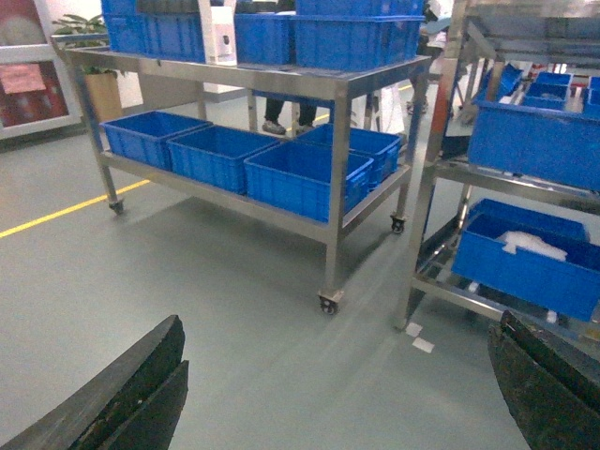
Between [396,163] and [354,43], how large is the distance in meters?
0.626

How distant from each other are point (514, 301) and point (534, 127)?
64.7 centimetres

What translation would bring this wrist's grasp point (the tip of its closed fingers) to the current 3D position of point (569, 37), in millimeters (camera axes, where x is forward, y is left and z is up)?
(875, -661, 533)

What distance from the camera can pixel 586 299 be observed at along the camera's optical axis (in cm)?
112.0

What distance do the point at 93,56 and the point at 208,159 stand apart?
76.2 centimetres

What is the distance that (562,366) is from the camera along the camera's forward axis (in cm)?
7.7

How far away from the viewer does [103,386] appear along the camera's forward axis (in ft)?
0.239

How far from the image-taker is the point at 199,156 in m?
1.609

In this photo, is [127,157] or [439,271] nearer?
[439,271]

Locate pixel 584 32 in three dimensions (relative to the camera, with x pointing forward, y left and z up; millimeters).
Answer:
(914, -663, 489)

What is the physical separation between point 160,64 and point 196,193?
1.735ft

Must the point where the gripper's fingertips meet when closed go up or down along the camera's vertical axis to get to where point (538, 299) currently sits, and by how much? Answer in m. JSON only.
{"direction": "down", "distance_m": 0.182}

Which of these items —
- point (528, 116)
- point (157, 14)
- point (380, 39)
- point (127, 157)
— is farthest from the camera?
point (127, 157)

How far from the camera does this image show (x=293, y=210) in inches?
57.03

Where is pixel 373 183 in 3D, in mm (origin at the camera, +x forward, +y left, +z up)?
(1608, -273, 218)

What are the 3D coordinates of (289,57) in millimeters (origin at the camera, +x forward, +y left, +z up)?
(1466, 75, 686)

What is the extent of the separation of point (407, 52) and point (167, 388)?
1.651 meters

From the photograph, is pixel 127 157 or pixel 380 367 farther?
pixel 127 157

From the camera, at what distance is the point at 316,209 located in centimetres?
138.4

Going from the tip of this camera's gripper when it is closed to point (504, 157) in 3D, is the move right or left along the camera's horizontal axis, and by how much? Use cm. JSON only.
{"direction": "right", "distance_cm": 53.0}

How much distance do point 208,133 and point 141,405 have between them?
196.8 cm

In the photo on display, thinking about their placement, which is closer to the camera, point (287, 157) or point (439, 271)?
point (439, 271)

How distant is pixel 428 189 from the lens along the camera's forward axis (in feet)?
3.736

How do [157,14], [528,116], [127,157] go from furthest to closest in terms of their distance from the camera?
[127,157], [157,14], [528,116]

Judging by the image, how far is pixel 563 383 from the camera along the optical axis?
7.7 centimetres

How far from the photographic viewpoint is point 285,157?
1735 mm

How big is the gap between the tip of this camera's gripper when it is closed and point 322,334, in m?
1.389
